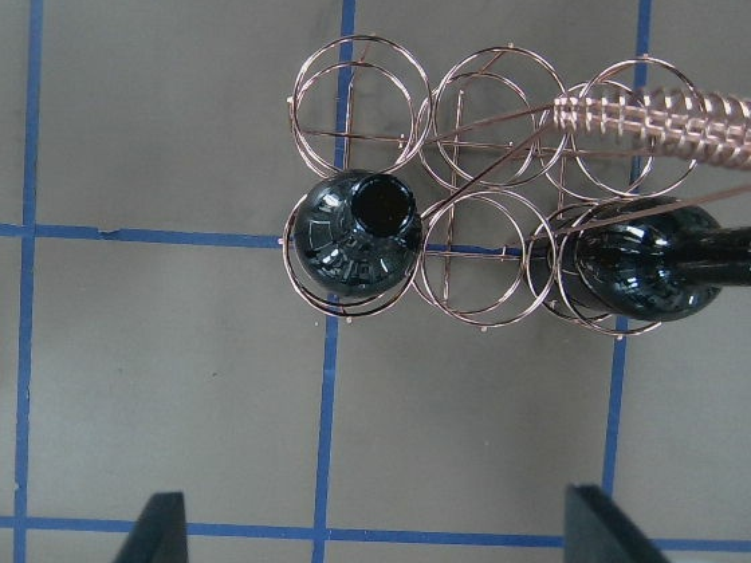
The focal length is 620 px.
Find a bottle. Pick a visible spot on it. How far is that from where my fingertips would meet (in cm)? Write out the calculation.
Where the fingertips would meet: pixel (371, 502), depth ≈ 16.0 cm
Bottle: pixel (358, 229), depth ≈ 24.4 cm
Forward = object depth − fingertip depth = 24.4 − 16.0 = 8.4 cm
Right of the fingertips ≈ 0.1 cm
Down from the fingertips ≈ -7.6 cm
Distance = √(forward² + right² + down²) = √(8.4² + 0.1² + (-7.6)²) = 11.3 cm
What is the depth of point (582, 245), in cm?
37.6
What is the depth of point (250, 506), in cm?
50.9
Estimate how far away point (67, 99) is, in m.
0.484
